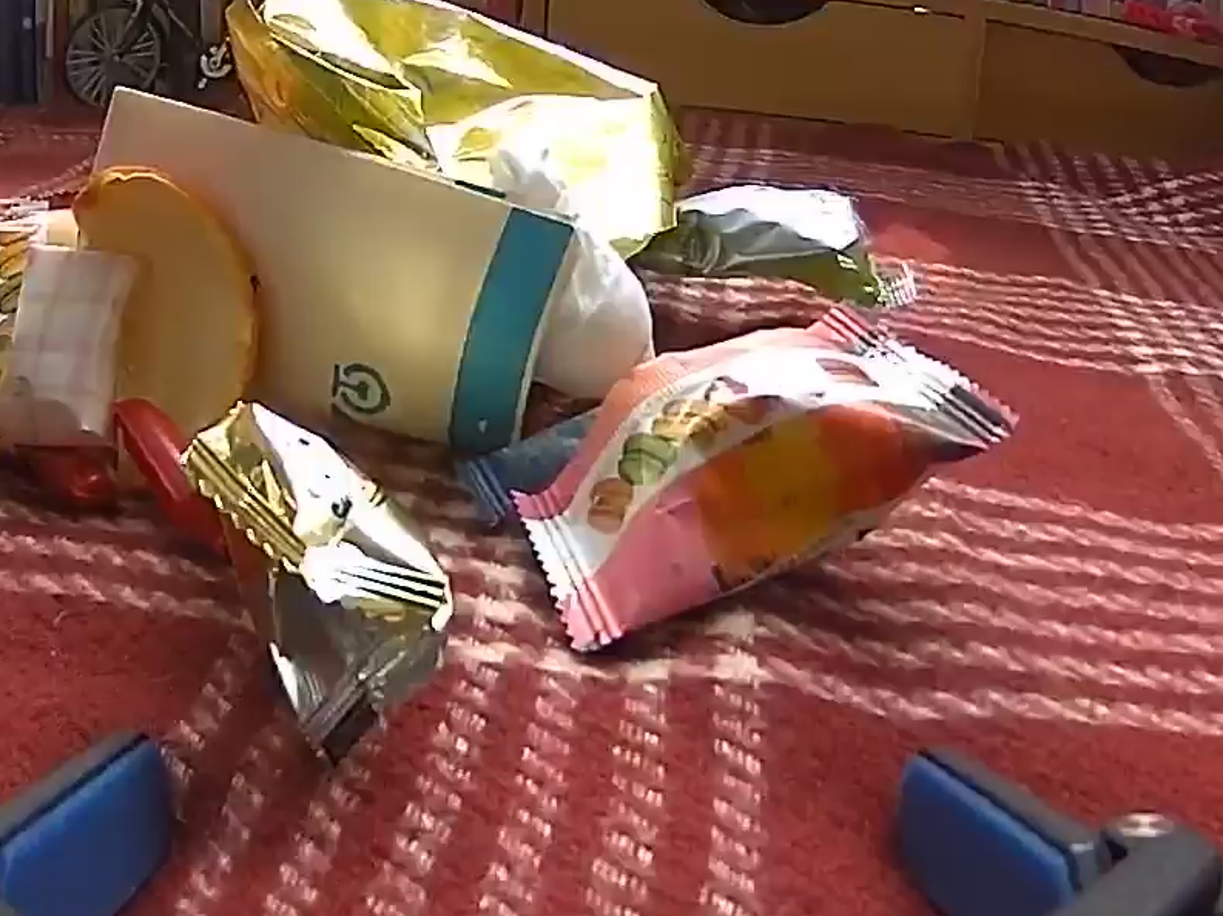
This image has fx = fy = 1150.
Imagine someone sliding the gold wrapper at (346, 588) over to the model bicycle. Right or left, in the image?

Left.

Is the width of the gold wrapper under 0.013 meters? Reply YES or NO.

NO.

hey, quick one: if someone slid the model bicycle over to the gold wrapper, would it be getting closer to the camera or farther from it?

Closer.

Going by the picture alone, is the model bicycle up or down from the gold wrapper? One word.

Up.

